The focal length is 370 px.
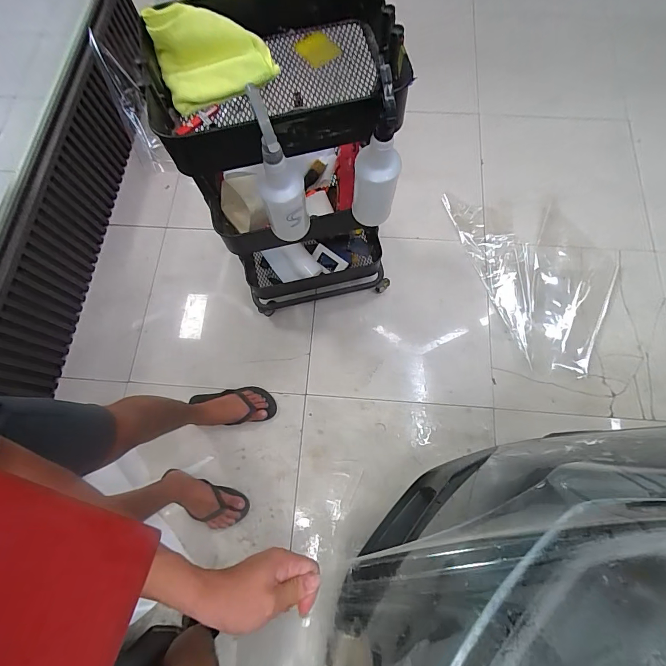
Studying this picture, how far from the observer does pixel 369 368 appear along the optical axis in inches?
48.08

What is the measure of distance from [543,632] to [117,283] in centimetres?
152.1

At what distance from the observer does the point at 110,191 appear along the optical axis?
1.409 m

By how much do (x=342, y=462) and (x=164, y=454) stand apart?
21.41 inches

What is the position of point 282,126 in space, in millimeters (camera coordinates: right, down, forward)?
(-79, -323, 573)

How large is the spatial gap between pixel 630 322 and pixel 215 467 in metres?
1.438

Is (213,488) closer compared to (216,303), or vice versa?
(213,488)

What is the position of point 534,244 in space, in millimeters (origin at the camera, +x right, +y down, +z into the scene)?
(721, -315, 1312)

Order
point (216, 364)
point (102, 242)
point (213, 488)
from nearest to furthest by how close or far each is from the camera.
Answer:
point (213, 488)
point (216, 364)
point (102, 242)

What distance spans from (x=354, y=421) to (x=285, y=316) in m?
0.426

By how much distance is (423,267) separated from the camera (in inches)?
52.87

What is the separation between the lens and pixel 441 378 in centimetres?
121.3

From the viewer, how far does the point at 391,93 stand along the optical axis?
571 millimetres

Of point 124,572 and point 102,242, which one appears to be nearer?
point 124,572

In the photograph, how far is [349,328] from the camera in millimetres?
1261

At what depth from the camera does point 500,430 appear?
1.149 meters

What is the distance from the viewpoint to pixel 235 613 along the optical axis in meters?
0.354

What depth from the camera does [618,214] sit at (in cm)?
135.7

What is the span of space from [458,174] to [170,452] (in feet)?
4.595

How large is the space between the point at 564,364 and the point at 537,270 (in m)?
0.335

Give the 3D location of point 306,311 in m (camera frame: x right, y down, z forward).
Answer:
(-0.092, -0.076, 1.274)

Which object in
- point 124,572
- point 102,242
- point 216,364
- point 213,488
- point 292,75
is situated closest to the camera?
point 124,572

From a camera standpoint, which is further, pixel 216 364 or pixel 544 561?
pixel 216 364
